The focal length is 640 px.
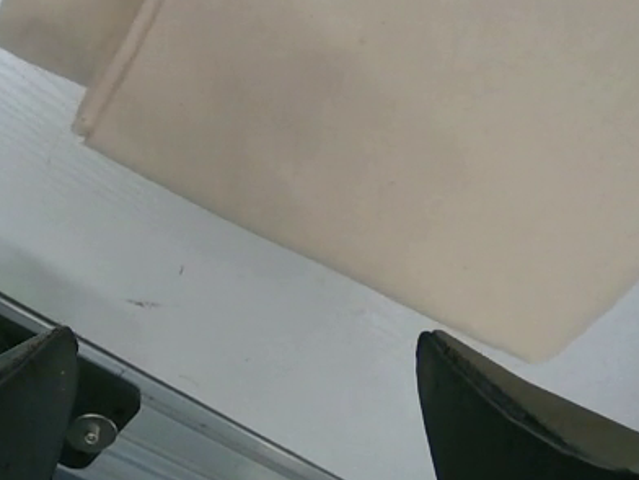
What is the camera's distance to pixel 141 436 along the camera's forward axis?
38.5cm

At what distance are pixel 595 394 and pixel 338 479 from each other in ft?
0.609

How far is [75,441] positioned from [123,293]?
105 millimetres

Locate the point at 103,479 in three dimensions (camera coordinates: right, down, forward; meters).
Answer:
(-0.138, 0.153, 0.394)

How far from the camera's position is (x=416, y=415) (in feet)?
1.389

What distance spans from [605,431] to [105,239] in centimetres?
27.8

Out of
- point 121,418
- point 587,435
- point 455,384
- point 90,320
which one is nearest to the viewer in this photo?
point 587,435

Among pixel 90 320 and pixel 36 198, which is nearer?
pixel 36 198

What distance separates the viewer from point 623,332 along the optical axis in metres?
0.426

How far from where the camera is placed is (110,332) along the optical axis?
13.66 inches

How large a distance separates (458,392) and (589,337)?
33.9 centimetres

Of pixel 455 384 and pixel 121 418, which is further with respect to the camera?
pixel 121 418

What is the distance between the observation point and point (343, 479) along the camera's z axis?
0.438m

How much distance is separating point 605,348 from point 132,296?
0.304 meters

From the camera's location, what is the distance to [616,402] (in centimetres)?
45.5

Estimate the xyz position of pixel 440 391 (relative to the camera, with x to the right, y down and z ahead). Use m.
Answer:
(0.025, 0.031, 0.133)

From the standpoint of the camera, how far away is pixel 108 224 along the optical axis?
1.045ft

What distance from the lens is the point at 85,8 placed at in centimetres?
20.4

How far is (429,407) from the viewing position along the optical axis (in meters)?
0.143

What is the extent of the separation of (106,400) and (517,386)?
0.307m

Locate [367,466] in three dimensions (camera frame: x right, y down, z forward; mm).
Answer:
(33, 155, 436)

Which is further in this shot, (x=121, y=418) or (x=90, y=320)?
(x=121, y=418)

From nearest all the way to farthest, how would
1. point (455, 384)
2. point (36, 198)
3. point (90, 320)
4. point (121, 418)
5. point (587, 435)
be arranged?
point (587, 435) < point (455, 384) < point (36, 198) < point (90, 320) < point (121, 418)
